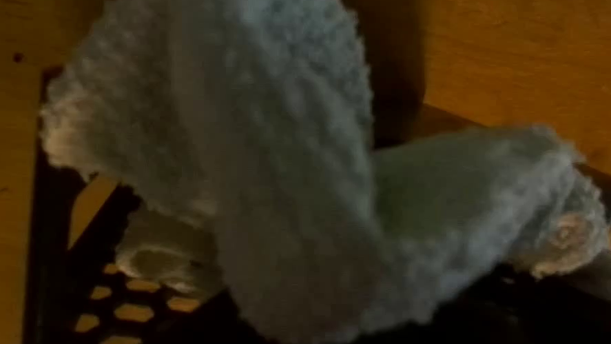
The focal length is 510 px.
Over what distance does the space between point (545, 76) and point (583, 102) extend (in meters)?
0.025

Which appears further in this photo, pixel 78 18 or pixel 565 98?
pixel 565 98

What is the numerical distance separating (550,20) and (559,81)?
1.17 inches

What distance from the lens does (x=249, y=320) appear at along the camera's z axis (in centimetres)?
10.0

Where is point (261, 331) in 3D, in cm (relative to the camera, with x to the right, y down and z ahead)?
(-0.9, 3.1, 9.9)

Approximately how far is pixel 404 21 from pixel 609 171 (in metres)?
0.135

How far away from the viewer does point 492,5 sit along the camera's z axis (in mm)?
241

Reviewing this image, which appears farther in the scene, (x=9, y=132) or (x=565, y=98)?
(x=565, y=98)

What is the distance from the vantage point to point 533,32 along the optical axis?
0.247 metres

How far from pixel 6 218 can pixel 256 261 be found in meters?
0.201

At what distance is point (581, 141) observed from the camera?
0.266 metres

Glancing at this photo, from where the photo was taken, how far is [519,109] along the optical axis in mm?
257

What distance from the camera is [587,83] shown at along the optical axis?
25.7cm

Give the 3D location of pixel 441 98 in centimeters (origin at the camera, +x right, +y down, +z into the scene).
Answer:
(6.6, -3.6, 25.1)

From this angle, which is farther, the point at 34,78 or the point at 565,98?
the point at 565,98

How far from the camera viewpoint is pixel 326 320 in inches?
3.65

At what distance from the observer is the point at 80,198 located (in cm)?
24.4

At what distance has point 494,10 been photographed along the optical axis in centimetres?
24.2

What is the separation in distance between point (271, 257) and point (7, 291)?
221 millimetres

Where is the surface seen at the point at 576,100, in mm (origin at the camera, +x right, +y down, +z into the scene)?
(133, -35, 259)
